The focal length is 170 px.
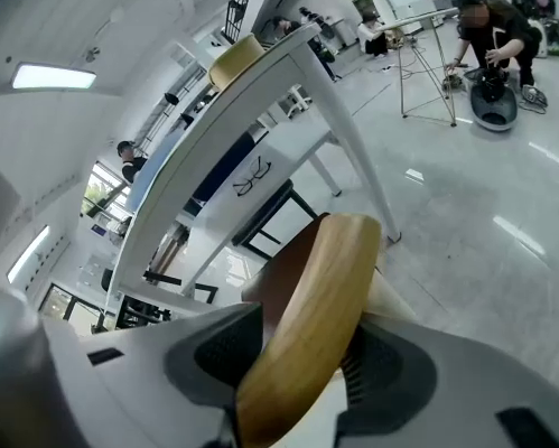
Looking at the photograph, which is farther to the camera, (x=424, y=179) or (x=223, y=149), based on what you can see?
(x=424, y=179)

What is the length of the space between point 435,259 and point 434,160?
55.9cm

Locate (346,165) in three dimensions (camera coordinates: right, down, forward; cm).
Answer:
(47.7, -43.0, 111.9)

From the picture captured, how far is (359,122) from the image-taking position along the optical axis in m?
1.283

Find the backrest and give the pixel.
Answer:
(318, 302)

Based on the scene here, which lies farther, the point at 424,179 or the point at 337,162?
the point at 337,162

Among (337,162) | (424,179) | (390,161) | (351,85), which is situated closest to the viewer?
(424,179)

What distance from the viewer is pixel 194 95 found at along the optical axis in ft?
7.457

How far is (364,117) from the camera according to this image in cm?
127.5

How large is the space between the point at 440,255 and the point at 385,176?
545 mm

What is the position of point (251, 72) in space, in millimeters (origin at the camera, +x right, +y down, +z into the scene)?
(-48, -225, 204)

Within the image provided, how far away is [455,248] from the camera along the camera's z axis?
44.0 centimetres

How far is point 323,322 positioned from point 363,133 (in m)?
1.497

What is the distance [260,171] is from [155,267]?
15.626 ft

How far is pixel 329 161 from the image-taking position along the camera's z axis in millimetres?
1274

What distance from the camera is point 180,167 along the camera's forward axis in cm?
26.8

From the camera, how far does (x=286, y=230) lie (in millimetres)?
1208

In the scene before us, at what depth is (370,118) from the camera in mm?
1209
